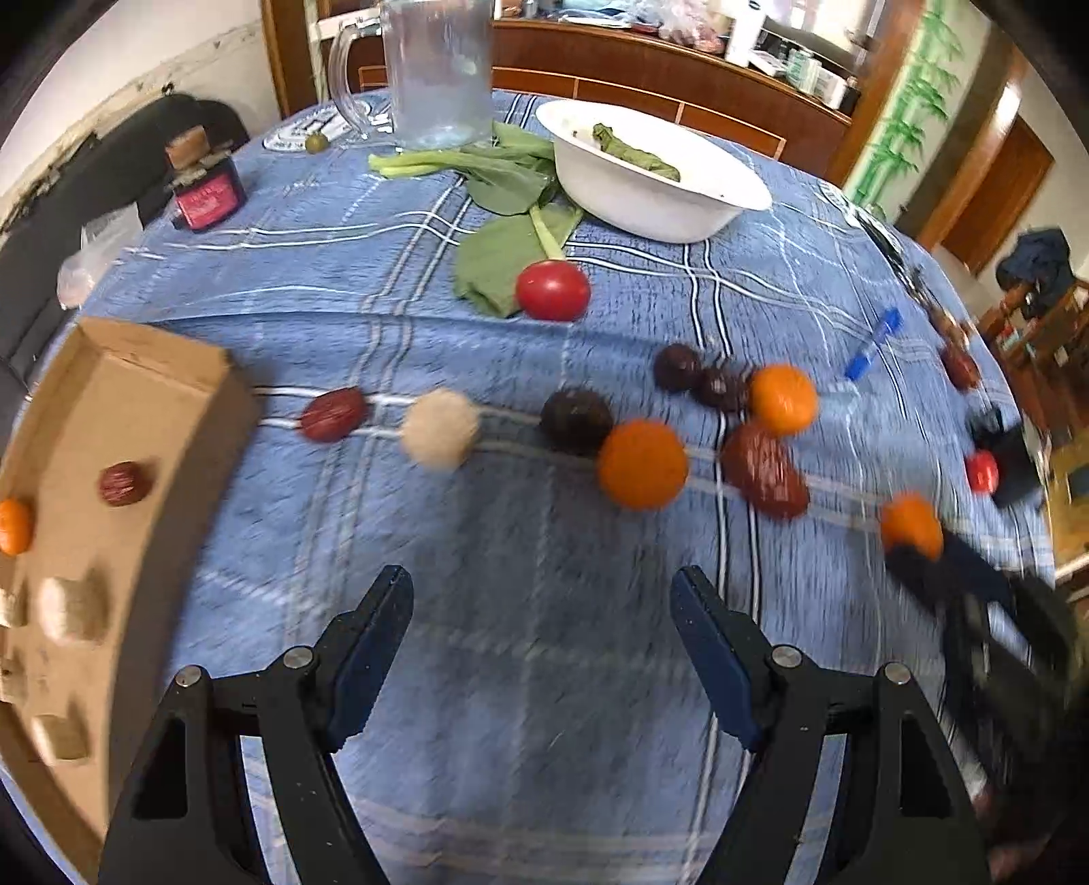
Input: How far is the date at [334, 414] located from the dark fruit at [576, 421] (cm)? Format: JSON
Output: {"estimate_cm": 9.2}
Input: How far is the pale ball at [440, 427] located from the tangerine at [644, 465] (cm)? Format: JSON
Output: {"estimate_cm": 7.0}
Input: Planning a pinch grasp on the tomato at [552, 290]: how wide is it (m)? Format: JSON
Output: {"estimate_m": 0.033}
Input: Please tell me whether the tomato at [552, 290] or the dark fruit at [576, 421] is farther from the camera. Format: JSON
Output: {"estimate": "tomato"}
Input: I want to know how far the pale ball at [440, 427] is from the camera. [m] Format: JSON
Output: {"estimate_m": 0.141}
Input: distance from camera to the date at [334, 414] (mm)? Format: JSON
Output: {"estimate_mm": 146}
